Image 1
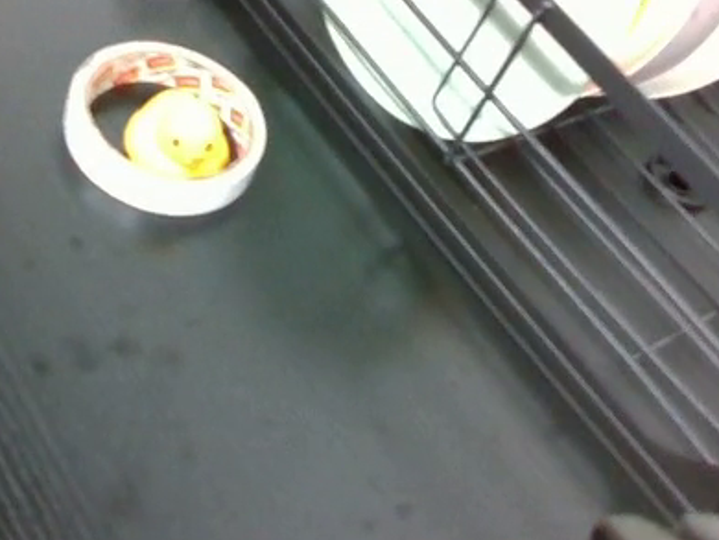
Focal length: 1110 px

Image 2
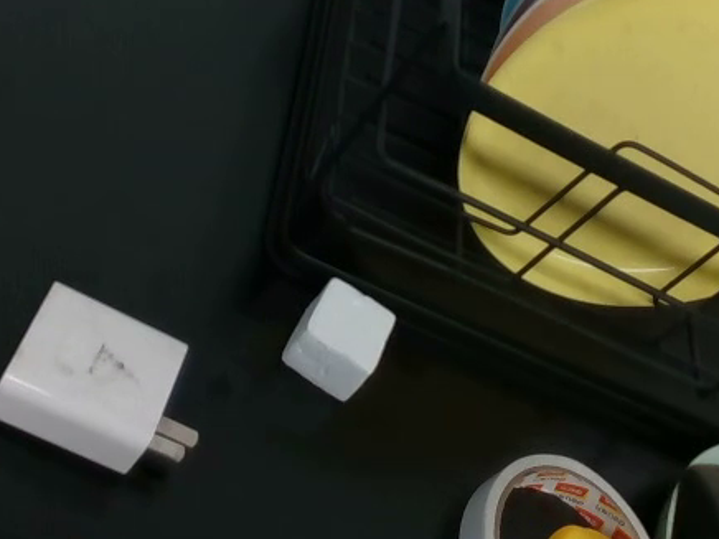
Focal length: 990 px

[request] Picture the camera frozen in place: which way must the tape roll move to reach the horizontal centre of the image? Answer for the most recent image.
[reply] left
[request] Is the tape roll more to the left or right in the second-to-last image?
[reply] left
